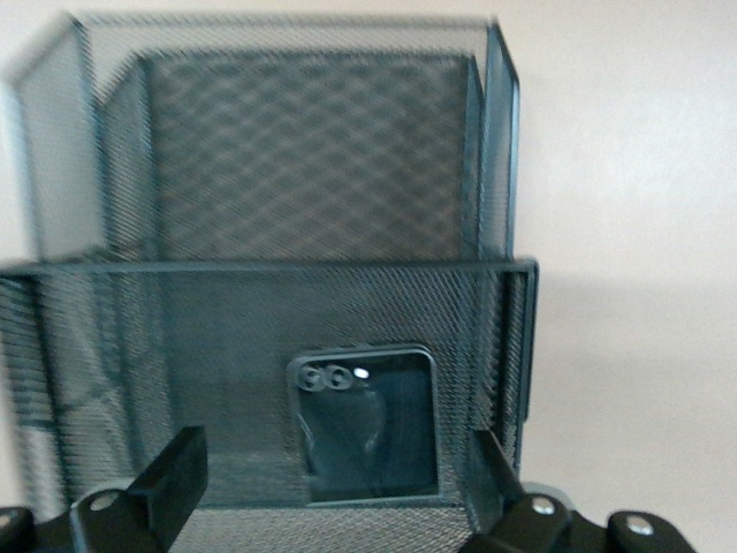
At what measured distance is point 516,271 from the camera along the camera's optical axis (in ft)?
0.692

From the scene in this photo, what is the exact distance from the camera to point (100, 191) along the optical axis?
0.273 meters

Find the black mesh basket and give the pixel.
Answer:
[289,269]

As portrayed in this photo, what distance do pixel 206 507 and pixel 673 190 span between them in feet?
1.419

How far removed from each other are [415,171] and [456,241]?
6.4 centimetres

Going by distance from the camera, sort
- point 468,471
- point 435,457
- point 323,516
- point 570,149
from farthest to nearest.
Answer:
point 570,149
point 323,516
point 435,457
point 468,471

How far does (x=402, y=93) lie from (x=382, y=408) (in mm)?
229

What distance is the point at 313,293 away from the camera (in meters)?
0.353

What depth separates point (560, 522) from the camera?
9.9cm

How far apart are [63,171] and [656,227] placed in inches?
16.16

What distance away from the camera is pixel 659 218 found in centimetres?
35.0

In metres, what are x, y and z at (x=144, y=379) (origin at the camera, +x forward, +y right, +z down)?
(0.325, -0.167, 0.074)

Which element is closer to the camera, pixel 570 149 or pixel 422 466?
pixel 422 466

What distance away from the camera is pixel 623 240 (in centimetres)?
35.3

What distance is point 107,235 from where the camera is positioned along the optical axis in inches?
11.12

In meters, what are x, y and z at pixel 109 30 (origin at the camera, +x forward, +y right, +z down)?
(0.272, -0.161, -0.153)

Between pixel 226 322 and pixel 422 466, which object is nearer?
pixel 422 466

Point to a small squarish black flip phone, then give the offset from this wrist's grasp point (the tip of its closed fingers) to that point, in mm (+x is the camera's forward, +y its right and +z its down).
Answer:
[369,427], offset (65, 10, 17)

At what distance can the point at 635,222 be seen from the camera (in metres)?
0.350
